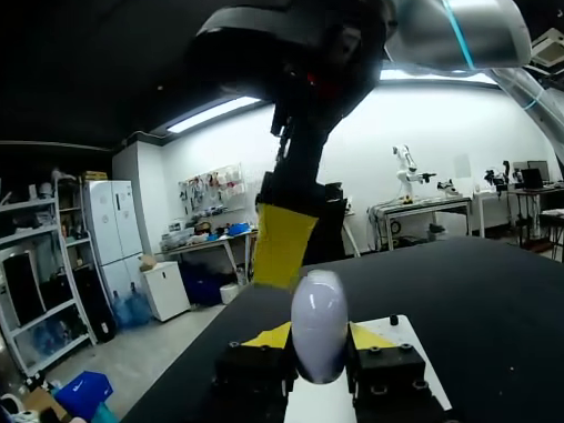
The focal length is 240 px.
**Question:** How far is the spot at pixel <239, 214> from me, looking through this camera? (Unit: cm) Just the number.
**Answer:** 334

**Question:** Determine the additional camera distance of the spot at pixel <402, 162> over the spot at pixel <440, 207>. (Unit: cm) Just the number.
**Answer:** 56

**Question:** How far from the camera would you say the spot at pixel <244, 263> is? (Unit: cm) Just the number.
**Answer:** 309

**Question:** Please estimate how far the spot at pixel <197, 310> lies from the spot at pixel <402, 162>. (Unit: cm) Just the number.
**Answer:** 302

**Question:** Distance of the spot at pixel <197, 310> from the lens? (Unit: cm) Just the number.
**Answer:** 252

